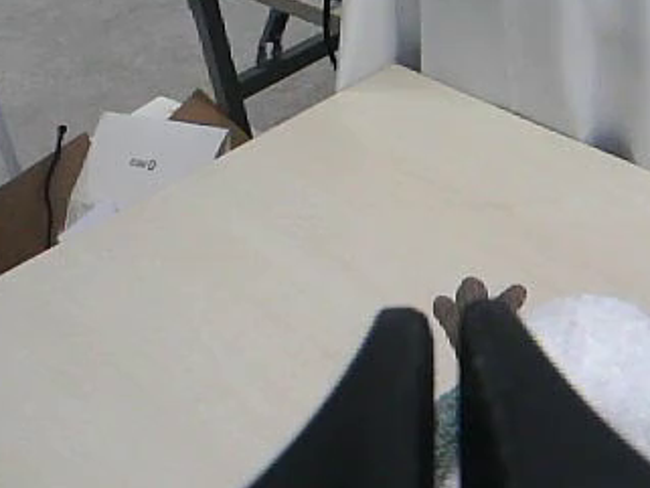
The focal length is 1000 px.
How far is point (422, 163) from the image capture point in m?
0.854

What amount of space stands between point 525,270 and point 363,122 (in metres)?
0.248

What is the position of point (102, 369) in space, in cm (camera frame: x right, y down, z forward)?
(-15.0, 8.4, 70.8)

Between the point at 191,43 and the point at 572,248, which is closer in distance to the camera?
the point at 572,248

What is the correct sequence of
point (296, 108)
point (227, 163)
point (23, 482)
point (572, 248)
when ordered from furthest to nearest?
point (296, 108)
point (227, 163)
point (572, 248)
point (23, 482)

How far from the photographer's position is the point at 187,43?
2.540 metres

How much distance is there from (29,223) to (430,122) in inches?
29.53

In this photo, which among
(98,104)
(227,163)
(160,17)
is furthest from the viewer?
(160,17)

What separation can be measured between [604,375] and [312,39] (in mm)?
1162

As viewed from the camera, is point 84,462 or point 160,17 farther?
point 160,17

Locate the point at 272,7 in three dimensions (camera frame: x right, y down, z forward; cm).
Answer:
(-6.3, -28.0, 117.1)

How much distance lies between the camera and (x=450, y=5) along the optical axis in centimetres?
88.1

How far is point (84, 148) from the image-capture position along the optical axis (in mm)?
1504

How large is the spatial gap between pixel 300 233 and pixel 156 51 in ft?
6.000

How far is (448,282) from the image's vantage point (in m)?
0.735

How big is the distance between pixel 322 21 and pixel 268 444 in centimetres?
60.6

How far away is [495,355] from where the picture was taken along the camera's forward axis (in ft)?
0.331

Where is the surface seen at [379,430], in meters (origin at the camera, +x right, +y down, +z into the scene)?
(0.005, 0.016, 0.088)

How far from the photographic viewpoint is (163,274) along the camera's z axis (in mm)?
779

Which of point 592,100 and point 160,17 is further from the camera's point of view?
point 160,17

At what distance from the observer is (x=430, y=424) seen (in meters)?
0.100

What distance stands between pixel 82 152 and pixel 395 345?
145.0 cm

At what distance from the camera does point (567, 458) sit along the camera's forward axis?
0.081m
